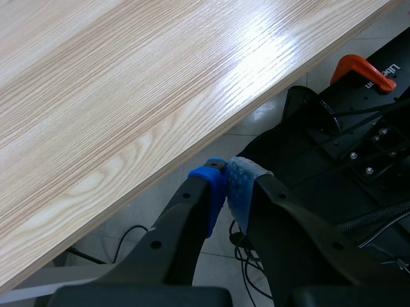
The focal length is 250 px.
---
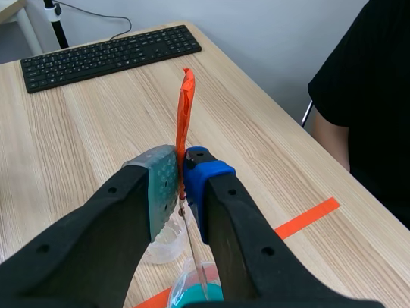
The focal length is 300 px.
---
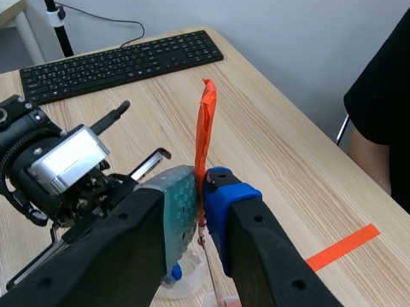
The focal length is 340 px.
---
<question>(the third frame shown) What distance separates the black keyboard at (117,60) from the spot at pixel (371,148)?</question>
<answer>Estimated: 22.2 in.</answer>
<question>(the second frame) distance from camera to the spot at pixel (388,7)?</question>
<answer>I'd say 18.3 in.</answer>
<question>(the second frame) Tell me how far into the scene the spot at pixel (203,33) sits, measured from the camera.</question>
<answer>I'd estimate 34.6 in.</answer>
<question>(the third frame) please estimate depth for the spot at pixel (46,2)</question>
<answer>Somewhere near 30.2 in.</answer>
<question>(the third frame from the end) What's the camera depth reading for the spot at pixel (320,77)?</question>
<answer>Somewhere near 39.4 in.</answer>
